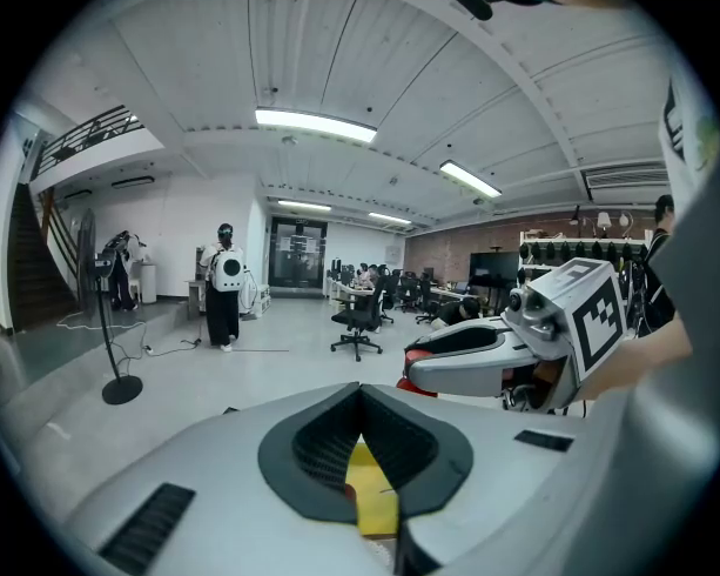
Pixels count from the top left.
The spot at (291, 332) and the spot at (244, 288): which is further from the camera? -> the spot at (244, 288)
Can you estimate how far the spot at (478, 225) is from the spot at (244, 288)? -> 5.63 m
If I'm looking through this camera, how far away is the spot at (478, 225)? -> 3.85 m
